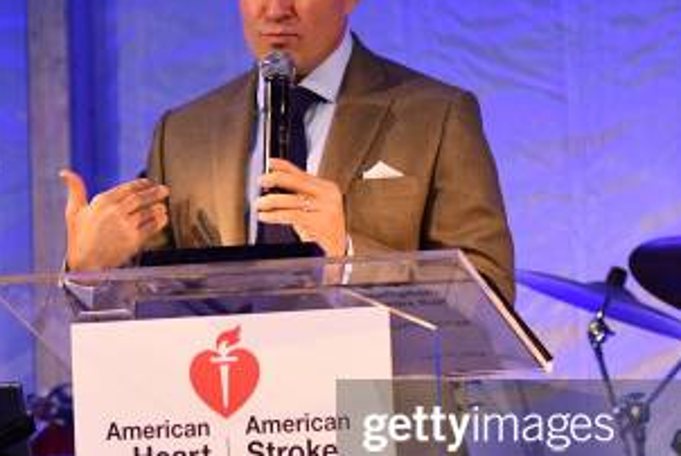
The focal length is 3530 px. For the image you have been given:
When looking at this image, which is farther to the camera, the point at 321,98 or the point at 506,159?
the point at 506,159

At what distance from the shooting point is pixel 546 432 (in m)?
11.2

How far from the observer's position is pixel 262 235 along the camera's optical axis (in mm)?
5918

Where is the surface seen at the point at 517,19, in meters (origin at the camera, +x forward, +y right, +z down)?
(11.36, 0.57, -0.67)

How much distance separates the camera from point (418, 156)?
6.60 meters

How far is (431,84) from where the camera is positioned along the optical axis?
682 centimetres

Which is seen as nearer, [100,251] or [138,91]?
[100,251]

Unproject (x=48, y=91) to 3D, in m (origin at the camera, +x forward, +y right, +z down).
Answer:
(11.66, -0.97, -0.45)

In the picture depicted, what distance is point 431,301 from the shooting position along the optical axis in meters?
5.26

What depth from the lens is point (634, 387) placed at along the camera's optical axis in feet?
36.2

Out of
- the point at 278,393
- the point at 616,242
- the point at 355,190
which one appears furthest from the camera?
the point at 616,242

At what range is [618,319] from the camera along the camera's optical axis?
33.1 feet

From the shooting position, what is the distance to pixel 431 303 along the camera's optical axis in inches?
208

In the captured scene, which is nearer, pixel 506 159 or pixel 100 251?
pixel 100 251

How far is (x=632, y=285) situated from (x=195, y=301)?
6.03m

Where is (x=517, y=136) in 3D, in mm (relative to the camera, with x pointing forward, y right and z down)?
(11324, 565, -292)

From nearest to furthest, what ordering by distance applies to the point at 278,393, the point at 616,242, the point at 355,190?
the point at 278,393
the point at 355,190
the point at 616,242

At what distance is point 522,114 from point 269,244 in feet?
19.8

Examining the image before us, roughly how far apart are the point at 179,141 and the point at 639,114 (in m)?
4.57

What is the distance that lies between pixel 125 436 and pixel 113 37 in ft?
22.1

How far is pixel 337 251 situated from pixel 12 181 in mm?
6420

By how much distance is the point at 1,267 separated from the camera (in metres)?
11.7

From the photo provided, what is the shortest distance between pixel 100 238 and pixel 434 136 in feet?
3.94
